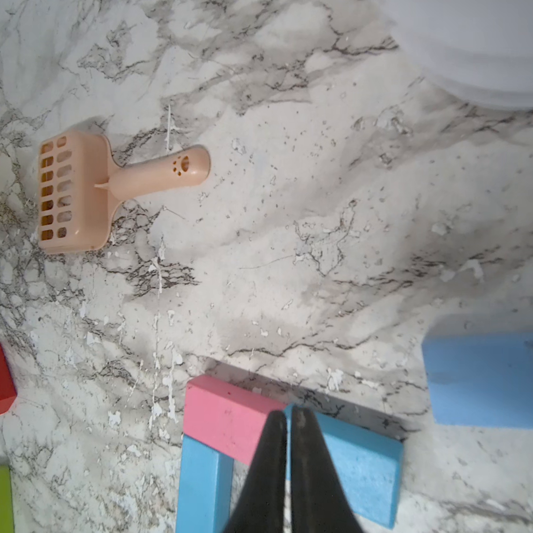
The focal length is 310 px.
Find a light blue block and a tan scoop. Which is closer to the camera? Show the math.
Light blue block: pixel (205, 471), depth ≈ 17.6 cm
Tan scoop: pixel (84, 185), depth ≈ 22.7 cm
Compare the depths: 17.6 < 22.7
Closer: light blue block
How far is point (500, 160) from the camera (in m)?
0.127
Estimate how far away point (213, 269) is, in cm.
19.4
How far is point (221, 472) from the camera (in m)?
0.175
